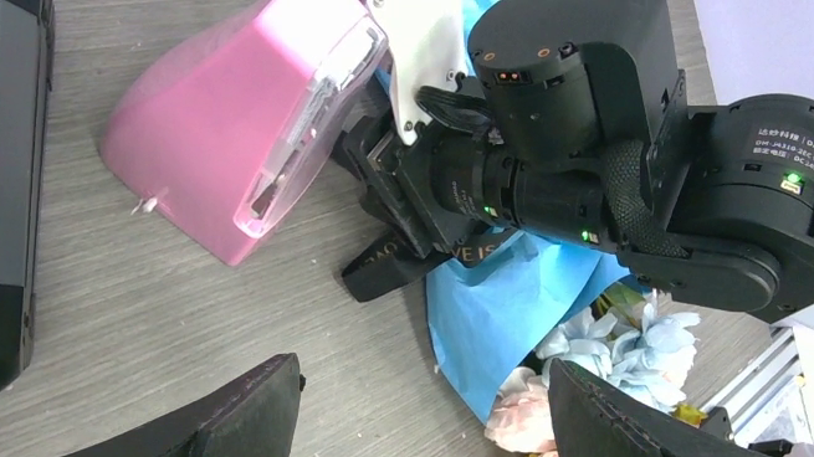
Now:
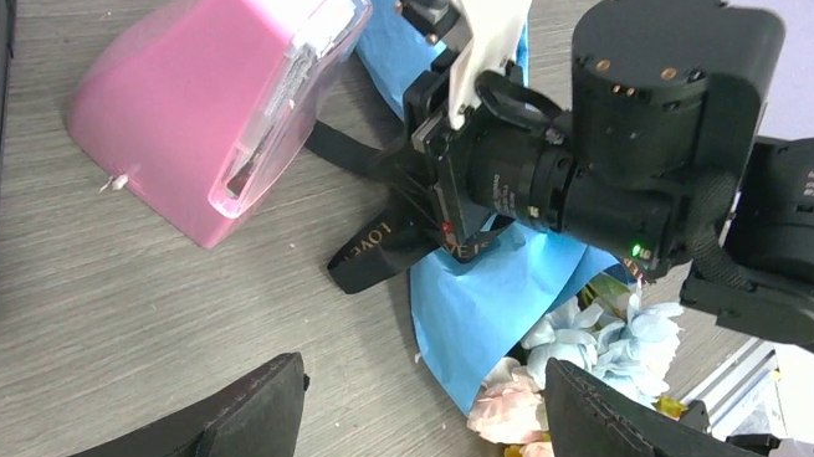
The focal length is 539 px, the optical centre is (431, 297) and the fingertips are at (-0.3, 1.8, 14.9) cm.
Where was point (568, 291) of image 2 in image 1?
[582, 301]
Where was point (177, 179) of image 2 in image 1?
[203, 201]
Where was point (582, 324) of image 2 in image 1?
[596, 334]
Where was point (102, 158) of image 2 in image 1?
[133, 182]
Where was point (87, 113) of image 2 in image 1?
[119, 141]
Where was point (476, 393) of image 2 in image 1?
[492, 402]
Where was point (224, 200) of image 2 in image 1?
[248, 221]
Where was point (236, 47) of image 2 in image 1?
[260, 82]
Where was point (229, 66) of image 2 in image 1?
[254, 98]
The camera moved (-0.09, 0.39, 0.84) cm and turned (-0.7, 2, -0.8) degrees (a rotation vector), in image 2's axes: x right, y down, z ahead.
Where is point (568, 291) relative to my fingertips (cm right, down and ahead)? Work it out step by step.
Match in image 1: (582, 301)
Lens distortion: small
With the camera's turn undone = (582, 301) rotated by (0.7, -2, 0.8) degrees = (562, 296)
Disparity in x = 562 - 568 = -6 px, too small to triangulate
Depth ~ 37.7 cm
Right of the camera = (x - centre x) * depth / focal length = (568 - 431) * 37.7 / 539 = 9.6 cm
Down from the camera = (y - centre y) * depth / focal length = (291 - 297) * 37.7 / 539 = -0.4 cm
From the fingertips = (right, down, depth) - fingertips = (9.6, -0.4, 37.7) - (-0.3, 1.8, 14.9) = (9.9, -2.2, 22.8) cm
If I closed now, would that point be between the fingertips? no
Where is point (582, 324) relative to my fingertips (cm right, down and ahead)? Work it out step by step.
Match in image 1: (596, 334)
Lens distortion: small
With the camera's turn undone = (596, 334) rotated by (0.7, -2, 0.8) degrees = (575, 329)
Disparity in x = 575 - 582 = -7 px, too small to triangulate
Depth ~ 38.9 cm
Right of the camera = (x - centre x) * depth / focal length = (582 - 431) * 38.9 / 539 = 10.9 cm
Down from the camera = (y - centre y) * depth / focal length = (324 - 297) * 38.9 / 539 = 1.9 cm
From the fingertips = (right, down, depth) - fingertips = (10.9, 1.9, 38.9) - (-0.3, 1.8, 14.9) = (11.2, 0.1, 24.0) cm
If I closed now, would that point be between the fingertips? no
